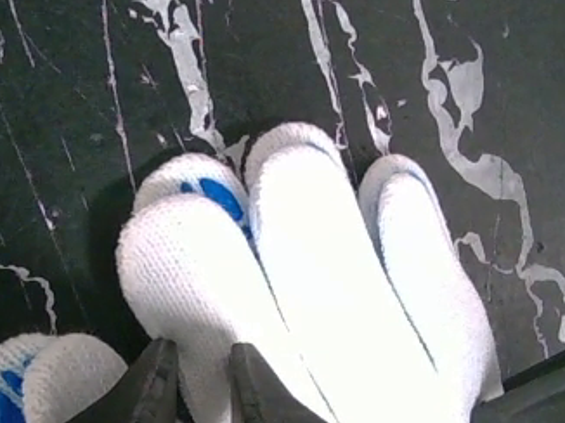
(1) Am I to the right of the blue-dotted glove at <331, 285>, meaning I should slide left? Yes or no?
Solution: no
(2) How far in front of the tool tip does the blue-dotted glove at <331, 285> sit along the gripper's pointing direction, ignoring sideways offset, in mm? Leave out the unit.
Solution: 13
